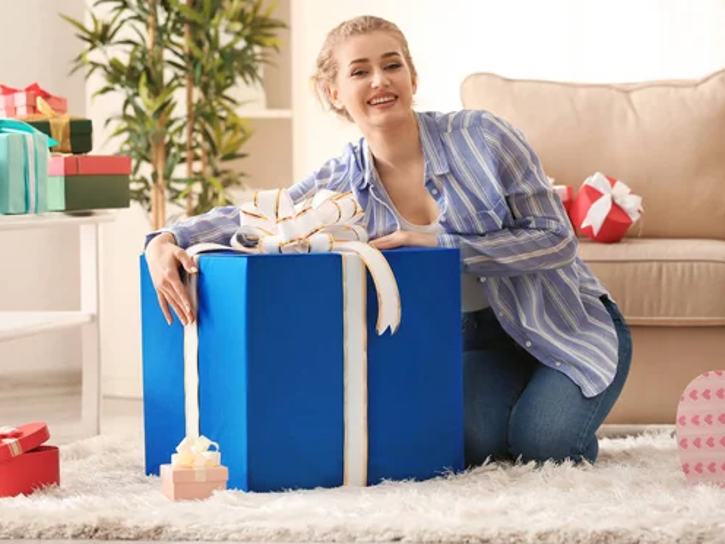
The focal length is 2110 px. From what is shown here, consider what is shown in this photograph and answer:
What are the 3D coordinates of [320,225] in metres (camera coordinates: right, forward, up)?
(-0.07, 3.70, 0.08)

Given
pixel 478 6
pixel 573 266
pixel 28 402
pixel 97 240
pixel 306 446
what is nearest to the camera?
pixel 306 446

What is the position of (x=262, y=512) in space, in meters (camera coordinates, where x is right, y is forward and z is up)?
(-0.16, 3.32, -0.38)

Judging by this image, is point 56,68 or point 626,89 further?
point 56,68

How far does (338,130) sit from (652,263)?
9.16 feet

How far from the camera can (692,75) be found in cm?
719

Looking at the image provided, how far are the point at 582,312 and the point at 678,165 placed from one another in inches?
64.4

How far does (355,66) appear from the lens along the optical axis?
408 centimetres

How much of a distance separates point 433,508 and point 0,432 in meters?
0.97

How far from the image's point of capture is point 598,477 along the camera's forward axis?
12.3 feet

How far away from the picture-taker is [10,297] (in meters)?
7.07

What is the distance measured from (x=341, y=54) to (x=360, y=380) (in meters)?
0.79

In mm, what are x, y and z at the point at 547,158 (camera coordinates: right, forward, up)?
(506, 5772, 310)

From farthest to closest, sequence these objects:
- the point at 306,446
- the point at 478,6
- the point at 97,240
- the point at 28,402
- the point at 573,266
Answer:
the point at 478,6
the point at 28,402
the point at 97,240
the point at 573,266
the point at 306,446

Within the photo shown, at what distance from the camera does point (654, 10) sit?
7.20m

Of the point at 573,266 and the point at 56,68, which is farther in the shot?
the point at 56,68

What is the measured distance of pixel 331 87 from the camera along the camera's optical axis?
4240 mm

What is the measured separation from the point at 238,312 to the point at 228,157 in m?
3.32

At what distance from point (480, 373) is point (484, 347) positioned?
140mm

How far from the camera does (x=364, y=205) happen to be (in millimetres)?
4129

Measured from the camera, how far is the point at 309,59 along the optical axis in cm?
769

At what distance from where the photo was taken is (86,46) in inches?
285
